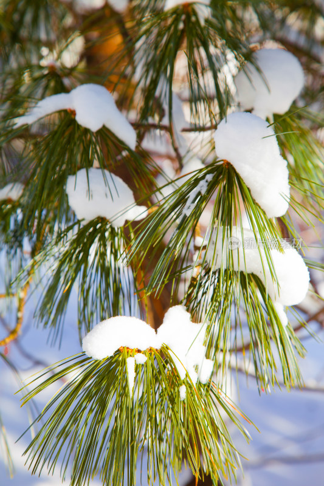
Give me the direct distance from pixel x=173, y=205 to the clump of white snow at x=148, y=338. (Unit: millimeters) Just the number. 109
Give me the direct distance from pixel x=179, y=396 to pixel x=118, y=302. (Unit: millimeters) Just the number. 132
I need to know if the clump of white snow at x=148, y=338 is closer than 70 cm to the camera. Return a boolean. True
